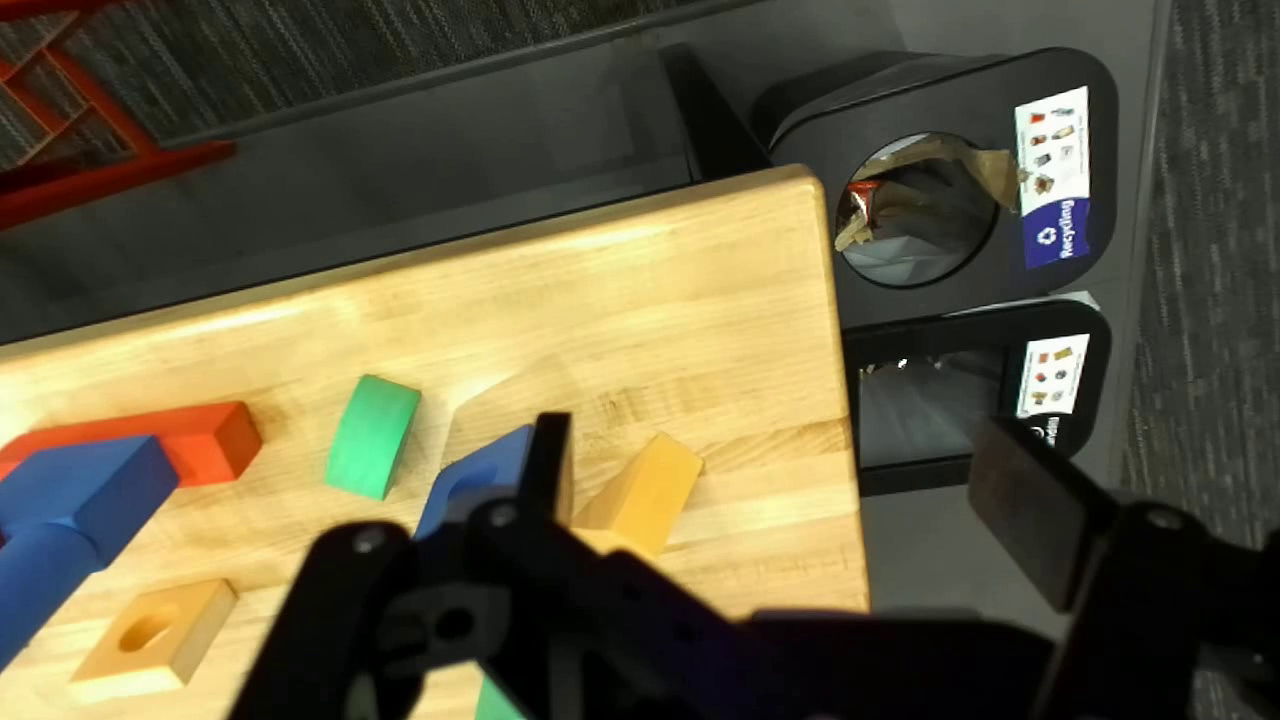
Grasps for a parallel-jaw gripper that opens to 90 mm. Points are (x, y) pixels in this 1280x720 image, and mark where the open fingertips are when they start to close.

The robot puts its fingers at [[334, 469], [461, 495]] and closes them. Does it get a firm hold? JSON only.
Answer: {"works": false, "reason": "blocked"}

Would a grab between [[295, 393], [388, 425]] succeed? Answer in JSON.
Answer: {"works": false, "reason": "finger_hits_object"}

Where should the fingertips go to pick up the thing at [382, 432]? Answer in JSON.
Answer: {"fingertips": [[329, 415], [423, 444]]}

